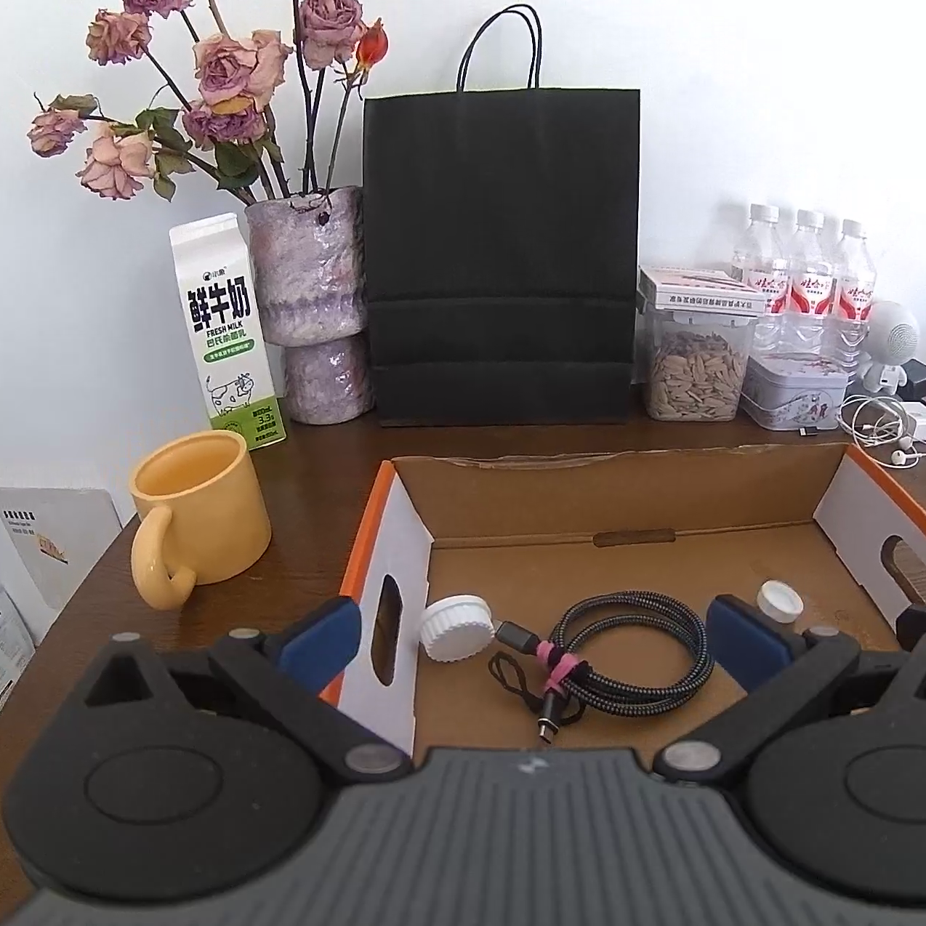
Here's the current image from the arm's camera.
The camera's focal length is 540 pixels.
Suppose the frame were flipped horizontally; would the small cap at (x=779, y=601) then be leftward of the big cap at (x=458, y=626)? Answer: Yes.
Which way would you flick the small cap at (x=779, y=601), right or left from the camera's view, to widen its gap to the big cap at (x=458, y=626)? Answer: Right.
